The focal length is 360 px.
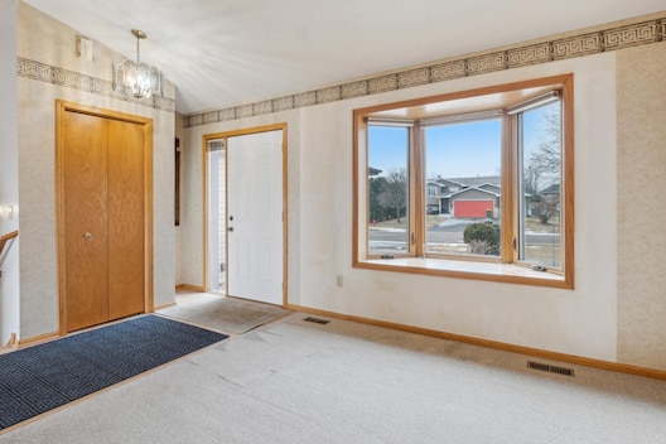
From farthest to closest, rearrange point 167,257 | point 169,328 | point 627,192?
point 167,257 → point 169,328 → point 627,192

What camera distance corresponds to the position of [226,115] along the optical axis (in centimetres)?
458

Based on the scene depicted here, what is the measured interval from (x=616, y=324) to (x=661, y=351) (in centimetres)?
28

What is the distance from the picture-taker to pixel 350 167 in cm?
364

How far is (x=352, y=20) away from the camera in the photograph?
269 centimetres

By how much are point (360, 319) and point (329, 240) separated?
2.87 ft

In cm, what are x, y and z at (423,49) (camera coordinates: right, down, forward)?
(78, -149, 299)

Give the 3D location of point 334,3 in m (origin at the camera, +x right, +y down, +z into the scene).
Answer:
(0.01, -1.59, 2.51)

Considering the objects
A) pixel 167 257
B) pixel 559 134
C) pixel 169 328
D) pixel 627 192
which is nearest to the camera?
pixel 627 192

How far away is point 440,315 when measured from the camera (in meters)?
3.24

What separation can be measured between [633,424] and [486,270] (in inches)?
55.5

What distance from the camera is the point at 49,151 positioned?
3.20m

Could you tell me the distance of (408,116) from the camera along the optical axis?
3.71 metres

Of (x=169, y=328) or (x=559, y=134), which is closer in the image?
(x=559, y=134)

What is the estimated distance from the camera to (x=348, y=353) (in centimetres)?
294

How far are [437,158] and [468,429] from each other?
2.56 meters

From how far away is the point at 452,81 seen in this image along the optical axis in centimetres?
310

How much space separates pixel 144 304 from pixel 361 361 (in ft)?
8.74

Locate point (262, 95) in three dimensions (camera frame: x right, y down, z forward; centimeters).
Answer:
(-83, -151, 419)

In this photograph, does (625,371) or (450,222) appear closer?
(625,371)

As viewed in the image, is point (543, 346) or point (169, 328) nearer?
point (543, 346)

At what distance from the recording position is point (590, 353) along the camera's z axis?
8.60ft

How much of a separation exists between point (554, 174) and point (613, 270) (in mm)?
890
